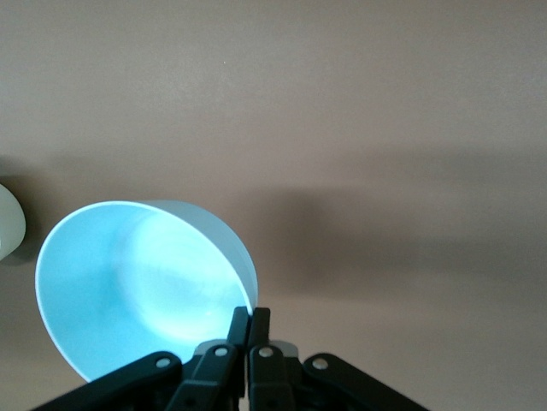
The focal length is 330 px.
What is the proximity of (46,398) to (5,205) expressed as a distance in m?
0.289

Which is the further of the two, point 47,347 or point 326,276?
point 47,347

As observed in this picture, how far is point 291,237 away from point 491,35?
9.88 inches

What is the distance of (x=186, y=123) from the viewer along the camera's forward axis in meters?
0.335

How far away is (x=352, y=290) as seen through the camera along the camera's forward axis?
13.83 inches

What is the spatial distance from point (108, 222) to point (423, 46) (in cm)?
28.4

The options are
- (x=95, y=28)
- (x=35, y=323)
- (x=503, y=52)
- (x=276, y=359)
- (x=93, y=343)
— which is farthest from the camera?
(x=35, y=323)

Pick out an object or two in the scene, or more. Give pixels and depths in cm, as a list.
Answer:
- blue bowl (145, 283): 20.3 cm

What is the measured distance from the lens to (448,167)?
30.6 cm

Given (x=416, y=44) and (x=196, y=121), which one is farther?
(x=196, y=121)

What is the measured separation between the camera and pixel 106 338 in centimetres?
18.5

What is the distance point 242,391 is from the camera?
12.7 centimetres

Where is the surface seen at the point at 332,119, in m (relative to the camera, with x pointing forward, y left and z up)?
(0.311, -0.053, 0.082)

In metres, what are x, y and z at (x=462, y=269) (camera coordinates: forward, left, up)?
(0.327, -0.187, -0.062)

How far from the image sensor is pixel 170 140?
0.342m

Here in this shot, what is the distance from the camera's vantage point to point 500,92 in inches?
11.16

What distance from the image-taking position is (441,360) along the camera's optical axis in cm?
35.7

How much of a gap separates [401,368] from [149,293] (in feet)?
0.988
